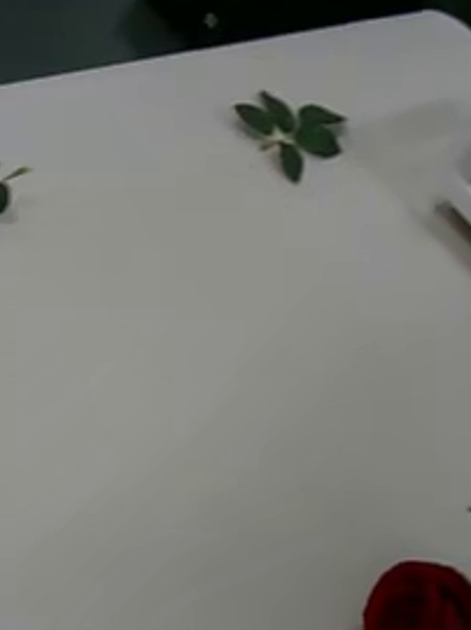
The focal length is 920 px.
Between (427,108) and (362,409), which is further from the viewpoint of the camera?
(427,108)

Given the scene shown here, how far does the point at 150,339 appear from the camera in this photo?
2.029ft

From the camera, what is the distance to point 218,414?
60.1cm

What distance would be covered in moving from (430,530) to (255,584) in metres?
0.158

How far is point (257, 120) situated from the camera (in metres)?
0.861

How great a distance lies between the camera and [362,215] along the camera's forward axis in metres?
0.857

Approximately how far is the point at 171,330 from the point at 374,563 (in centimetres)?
20.7

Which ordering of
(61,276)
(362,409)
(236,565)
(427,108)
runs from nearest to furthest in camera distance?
(236,565) < (61,276) < (362,409) < (427,108)

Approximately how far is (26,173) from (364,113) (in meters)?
0.437

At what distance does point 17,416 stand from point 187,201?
27.9cm

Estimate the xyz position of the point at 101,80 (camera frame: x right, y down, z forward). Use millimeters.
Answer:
(-113, -193, 799)

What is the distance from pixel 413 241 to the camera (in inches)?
34.19

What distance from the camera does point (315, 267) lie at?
76.9 centimetres

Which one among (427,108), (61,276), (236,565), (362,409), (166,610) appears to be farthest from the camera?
(427,108)

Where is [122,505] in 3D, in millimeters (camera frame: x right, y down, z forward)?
(-65, 109, 515)

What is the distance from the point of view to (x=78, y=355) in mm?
578

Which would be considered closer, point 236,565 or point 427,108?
point 236,565

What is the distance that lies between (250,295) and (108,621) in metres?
0.308

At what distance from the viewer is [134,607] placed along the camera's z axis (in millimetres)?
472

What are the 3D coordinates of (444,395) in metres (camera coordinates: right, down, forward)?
(0.163, 0.065, 0.734)

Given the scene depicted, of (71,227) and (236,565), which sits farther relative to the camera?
(71,227)

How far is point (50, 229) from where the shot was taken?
2.111 ft

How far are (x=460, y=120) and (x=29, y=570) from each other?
0.810 meters
